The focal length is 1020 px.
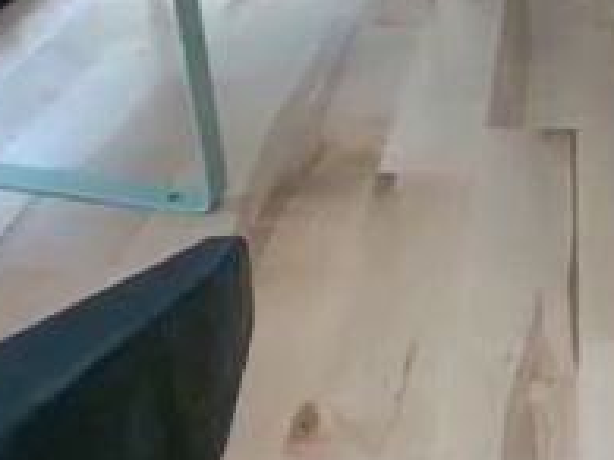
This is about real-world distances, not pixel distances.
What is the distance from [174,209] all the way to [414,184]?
0.11 meters

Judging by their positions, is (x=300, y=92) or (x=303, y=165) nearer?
(x=303, y=165)

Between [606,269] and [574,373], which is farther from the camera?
[606,269]

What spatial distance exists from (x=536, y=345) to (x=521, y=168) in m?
0.12

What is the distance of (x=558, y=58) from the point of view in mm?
570

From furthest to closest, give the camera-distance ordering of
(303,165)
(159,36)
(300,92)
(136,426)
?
(159,36) > (300,92) > (303,165) > (136,426)

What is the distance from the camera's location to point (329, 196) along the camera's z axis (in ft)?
1.61

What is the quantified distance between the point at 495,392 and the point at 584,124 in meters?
0.19

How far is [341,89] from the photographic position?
567 millimetres

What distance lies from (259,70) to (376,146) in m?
0.10

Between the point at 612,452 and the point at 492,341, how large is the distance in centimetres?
6.9

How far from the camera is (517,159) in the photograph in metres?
0.50

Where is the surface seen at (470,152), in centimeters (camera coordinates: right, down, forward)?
(8.2, -3.8, 50.6)

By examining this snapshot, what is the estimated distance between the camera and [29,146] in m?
0.56

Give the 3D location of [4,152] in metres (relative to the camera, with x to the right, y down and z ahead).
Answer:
(-0.149, -0.041, 0.555)

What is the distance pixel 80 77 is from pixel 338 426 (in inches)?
12.31

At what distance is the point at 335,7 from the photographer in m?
0.65

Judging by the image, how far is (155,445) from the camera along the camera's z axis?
0.303 ft

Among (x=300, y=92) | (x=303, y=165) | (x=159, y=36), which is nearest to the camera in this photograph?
(x=303, y=165)

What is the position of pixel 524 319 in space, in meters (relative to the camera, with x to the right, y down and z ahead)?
(0.088, 0.036, 0.408)

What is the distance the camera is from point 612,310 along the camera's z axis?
0.40 m

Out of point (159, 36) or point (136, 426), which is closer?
point (136, 426)

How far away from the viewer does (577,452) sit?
351 mm
